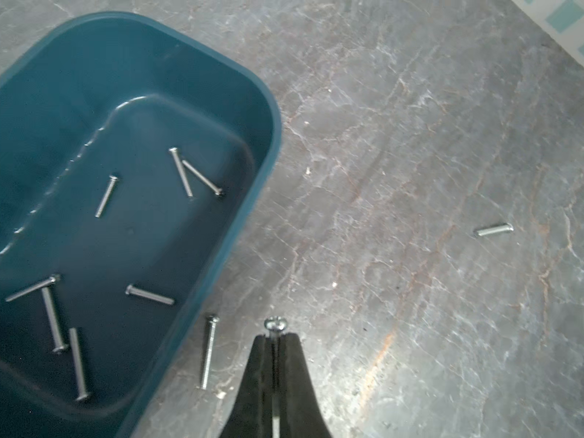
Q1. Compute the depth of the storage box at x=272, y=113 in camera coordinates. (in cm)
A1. ~15.4 cm

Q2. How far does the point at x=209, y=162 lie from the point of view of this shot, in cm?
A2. ~20.2 cm

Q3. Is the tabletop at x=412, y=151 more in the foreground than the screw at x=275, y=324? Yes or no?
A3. No

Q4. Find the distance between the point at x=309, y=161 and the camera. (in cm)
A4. ~22.7 cm

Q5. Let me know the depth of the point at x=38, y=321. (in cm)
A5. ~15.3 cm

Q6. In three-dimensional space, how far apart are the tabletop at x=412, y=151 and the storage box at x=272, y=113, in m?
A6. ~0.163 m

